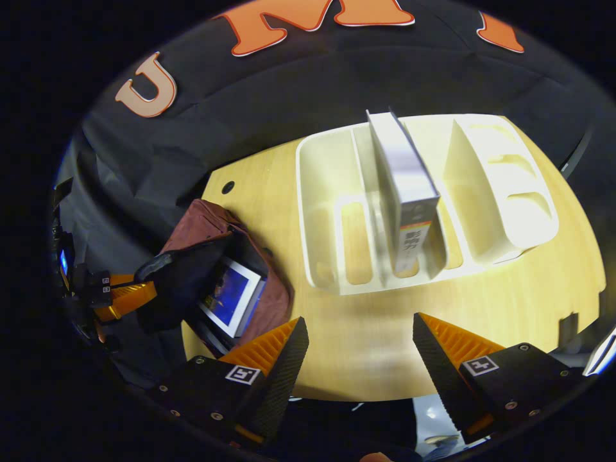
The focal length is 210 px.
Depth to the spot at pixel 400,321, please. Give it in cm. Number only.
27.5

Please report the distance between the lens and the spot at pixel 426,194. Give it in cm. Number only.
12.0

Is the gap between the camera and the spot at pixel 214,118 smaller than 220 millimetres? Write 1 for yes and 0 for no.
0

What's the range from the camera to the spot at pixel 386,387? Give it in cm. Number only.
22.8

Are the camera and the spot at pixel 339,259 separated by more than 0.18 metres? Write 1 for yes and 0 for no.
1

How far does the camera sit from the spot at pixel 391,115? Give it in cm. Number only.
18.2

